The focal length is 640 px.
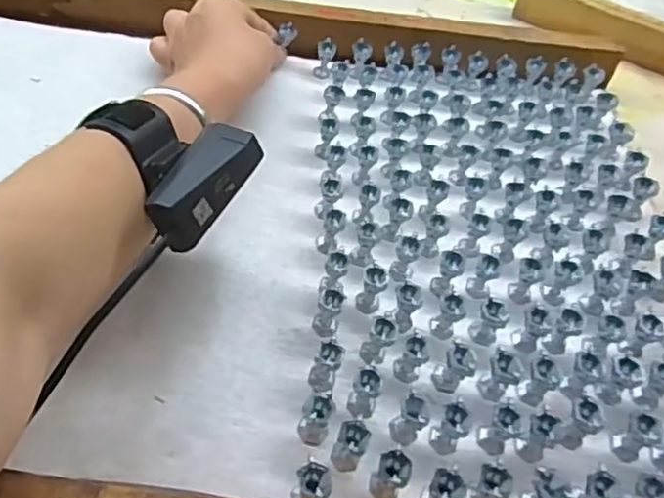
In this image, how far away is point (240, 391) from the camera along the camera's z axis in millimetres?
340

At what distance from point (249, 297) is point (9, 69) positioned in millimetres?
274

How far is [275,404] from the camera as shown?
34.5 cm

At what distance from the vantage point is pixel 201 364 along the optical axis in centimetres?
34.2

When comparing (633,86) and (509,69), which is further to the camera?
(633,86)

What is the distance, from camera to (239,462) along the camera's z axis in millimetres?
320

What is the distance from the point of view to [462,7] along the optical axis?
61.6 centimetres

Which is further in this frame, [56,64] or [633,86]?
[633,86]

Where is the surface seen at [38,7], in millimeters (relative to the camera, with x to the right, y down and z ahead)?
(-249, -205, 501)

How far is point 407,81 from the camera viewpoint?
490mm

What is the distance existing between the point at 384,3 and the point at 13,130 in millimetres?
365

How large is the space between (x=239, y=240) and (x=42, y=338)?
14.3 centimetres

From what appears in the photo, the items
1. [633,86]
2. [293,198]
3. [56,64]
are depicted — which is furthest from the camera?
[633,86]

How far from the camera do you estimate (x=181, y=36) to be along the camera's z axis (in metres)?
0.45

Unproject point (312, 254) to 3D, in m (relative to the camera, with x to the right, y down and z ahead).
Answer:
(-0.013, 0.002, 0.406)

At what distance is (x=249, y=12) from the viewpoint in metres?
0.48

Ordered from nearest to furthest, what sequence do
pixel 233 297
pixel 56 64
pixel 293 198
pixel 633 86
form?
pixel 233 297 < pixel 293 198 < pixel 56 64 < pixel 633 86

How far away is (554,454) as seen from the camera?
0.36m

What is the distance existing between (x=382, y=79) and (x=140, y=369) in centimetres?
28.2

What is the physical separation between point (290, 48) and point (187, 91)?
0.530 feet

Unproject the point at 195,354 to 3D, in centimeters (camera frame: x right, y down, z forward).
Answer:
(-7.3, 5.5, 34.4)

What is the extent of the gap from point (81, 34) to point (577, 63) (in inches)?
15.86
